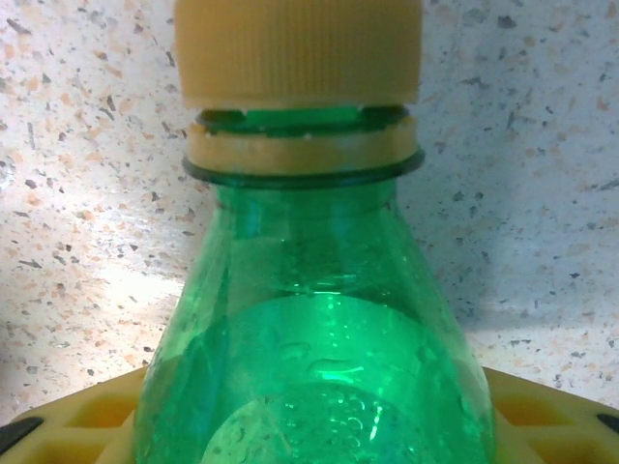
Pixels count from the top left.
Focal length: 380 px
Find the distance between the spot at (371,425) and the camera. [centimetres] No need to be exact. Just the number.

6

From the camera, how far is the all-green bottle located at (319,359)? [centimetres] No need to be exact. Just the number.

6

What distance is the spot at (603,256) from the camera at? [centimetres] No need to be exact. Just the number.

9

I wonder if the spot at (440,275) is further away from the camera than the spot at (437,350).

Yes

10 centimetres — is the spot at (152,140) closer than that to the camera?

Yes

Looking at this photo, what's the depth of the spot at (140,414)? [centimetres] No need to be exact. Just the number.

6

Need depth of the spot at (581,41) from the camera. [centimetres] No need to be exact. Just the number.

7

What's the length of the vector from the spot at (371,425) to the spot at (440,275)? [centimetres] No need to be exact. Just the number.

5

